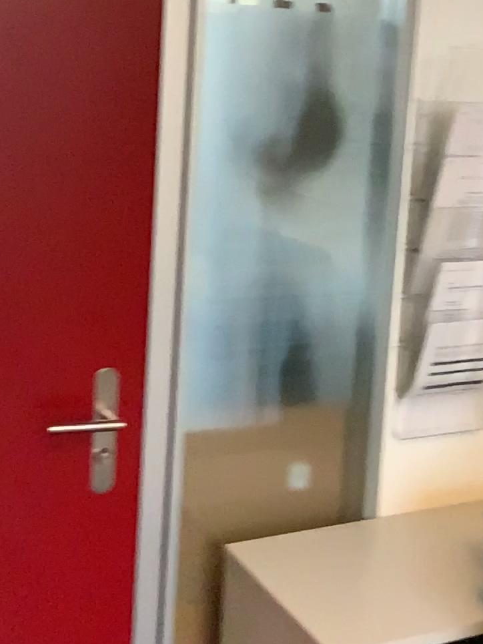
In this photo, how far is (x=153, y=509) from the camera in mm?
2076

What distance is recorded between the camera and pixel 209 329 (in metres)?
2.19

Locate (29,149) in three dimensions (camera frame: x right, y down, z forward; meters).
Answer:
(-0.36, -0.29, 1.80)

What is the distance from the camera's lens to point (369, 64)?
2.18 metres

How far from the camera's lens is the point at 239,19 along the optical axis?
6.93 ft

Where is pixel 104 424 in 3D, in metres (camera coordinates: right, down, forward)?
(-0.25, 0.18, 1.98)

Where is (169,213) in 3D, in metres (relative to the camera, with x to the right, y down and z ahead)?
(-0.13, -0.20, 1.96)

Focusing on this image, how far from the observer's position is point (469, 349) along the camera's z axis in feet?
7.30

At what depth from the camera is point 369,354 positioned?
2.22 meters

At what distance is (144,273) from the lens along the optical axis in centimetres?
194

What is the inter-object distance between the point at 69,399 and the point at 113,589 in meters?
0.39

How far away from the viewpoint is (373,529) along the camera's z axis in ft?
7.33

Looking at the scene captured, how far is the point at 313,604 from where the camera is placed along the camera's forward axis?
75.5 inches
